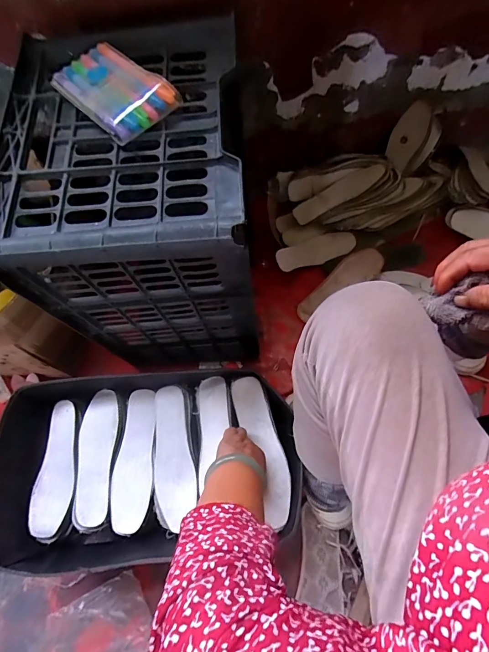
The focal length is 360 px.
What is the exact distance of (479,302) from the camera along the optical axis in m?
0.32

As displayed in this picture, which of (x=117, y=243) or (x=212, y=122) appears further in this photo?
(x=212, y=122)

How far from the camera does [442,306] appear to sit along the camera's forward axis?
340 mm

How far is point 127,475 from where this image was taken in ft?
2.02

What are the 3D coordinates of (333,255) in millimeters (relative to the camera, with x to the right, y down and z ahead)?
(209, -167, 836)

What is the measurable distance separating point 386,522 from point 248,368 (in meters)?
0.50

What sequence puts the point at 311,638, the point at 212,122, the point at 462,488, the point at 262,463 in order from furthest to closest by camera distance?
the point at 262,463, the point at 212,122, the point at 462,488, the point at 311,638

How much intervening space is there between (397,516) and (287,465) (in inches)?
11.72

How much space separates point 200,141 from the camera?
40.3 centimetres

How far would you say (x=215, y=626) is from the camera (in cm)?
20.9

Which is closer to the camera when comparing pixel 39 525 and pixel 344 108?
pixel 39 525

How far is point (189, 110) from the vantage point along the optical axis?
41.7cm

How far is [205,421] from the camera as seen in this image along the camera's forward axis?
0.62 meters

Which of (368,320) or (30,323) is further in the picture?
(30,323)

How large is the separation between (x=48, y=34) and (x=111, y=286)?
437mm

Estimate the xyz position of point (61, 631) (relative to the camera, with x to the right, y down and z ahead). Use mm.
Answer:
(-325, 543, 631)

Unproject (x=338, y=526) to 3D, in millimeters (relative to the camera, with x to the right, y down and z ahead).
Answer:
(168, 357, 633)

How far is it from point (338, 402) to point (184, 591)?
0.641 ft

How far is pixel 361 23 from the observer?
612 millimetres

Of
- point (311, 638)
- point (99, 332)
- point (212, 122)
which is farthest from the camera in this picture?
point (99, 332)

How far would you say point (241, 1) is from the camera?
0.56 m

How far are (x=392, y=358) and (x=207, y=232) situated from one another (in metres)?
0.20

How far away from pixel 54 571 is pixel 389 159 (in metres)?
1.04
